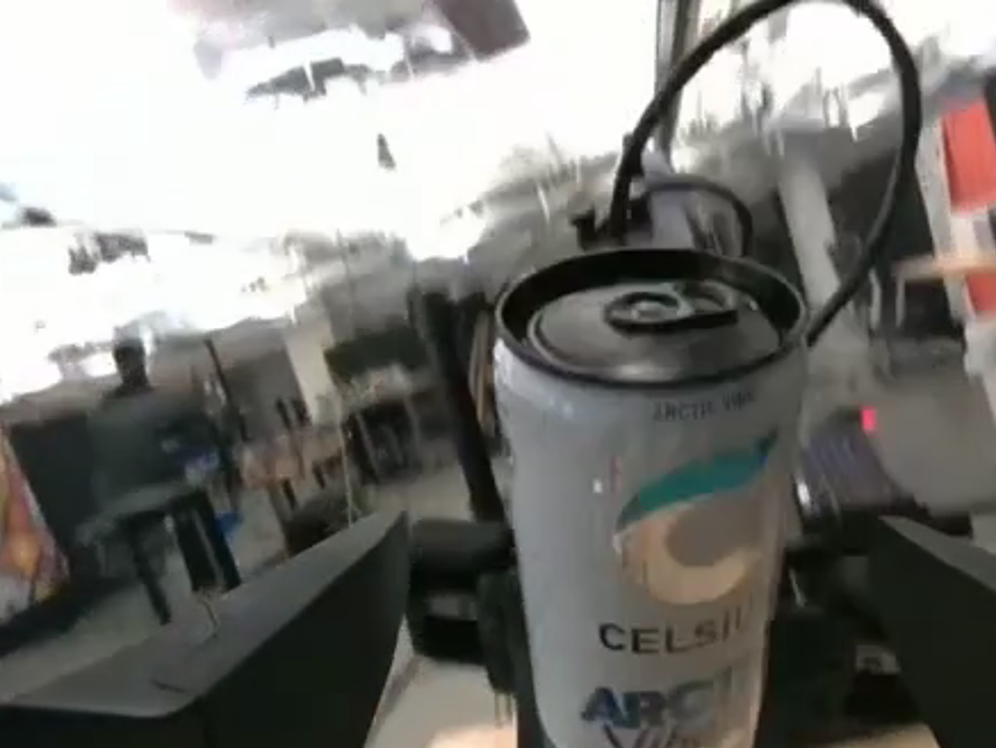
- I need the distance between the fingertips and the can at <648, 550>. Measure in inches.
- The separation between the fingertips and the can at <648, 550> measures 1.2 in.
